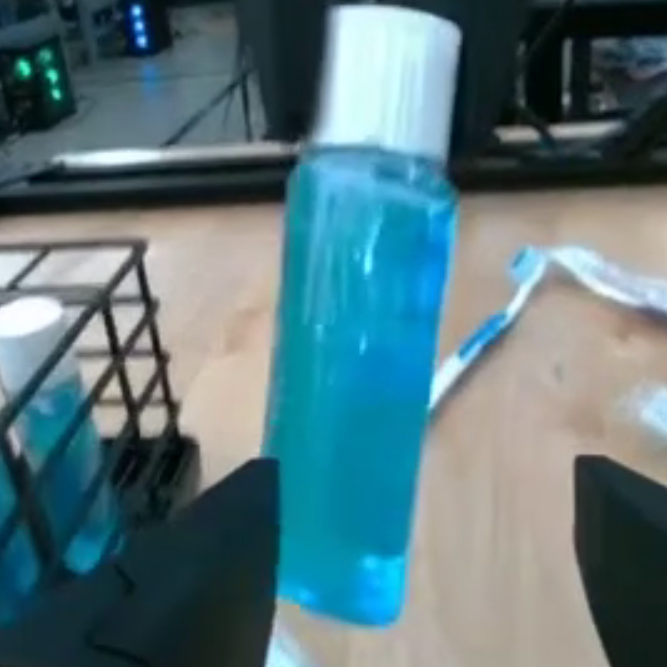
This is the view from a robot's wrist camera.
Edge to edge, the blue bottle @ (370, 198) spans 0.024 meters.
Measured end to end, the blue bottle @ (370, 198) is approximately 0.090 meters.
